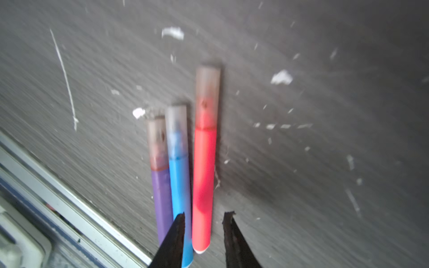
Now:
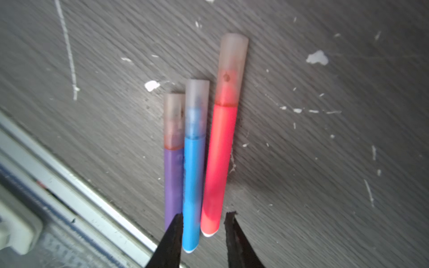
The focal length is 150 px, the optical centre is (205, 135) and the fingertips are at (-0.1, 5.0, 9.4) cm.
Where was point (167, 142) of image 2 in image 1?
[153, 164]
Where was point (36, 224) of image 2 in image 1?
[45, 245]
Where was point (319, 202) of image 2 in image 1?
[305, 214]
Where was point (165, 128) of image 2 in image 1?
[149, 151]
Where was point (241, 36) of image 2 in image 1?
[213, 68]
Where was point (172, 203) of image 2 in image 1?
[162, 221]
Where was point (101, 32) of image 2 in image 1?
[93, 71]
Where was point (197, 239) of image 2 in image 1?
[192, 254]
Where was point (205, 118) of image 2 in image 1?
[185, 139]
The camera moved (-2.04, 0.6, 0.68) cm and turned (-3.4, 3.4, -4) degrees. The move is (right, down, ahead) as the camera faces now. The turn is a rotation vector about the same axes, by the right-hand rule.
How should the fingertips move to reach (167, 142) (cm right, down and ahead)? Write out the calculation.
In image 1: (153, 164)
Lens distortion: small
Without the rotation = (153, 164) rotated by (3.4, -3.4, 4) degrees = (142, 151)
Shift in x = 142 - 167 = -25 px
Pixels from centre = 142 - 205 = -63 px
Depth = (focal length · move right - pixels from centre · move ahead) / shift = (150 · (-2.04) - (-63) · 0.68) / (-25) = (-306 - (-42.84)) / (-25) = -263.16 / (-25) = 10.5 cm
Right of the camera = (x - centre x) · depth / focal length = (167 - 205) · 10.5 / 150 = -2.7 cm
Down from the camera = (y - centre y) · depth / focal length = (142 - 135) · 10.5 / 150 = 0.5 cm
Offset = (right, down, depth) - fingertips = (-2.7, 0.5, 10.5) - (-0.1, 5.0, 9.4) = (-2.6, -4.5, 1.1) cm
Between the fingers? no
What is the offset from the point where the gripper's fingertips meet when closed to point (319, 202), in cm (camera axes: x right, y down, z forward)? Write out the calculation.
In image 1: (305, 214)
Lens distortion: small
Without the rotation = (305, 214) rotated by (3.4, -3.4, 4) degrees = (285, 206)
Shift in x = 285 - 319 = -34 px
Pixels from centre = 285 - 205 = 80 px
Depth = (focal length · move right - pixels from centre · move ahead) / shift = (150 · (-2.04) - 80 · 0.68) / (-34) = (-306 - 54.4) / (-34) = -360.4 / (-34) = 10.6 cm
Right of the camera ≈ 8.1 cm
Down from the camera ≈ 4.5 cm
Offset = (right, down, depth) - fingertips = (8.1, 4.5, 10.6) - (-0.1, 5.0, 9.4) = (8.2, -0.5, 1.2) cm
Between the fingers? no
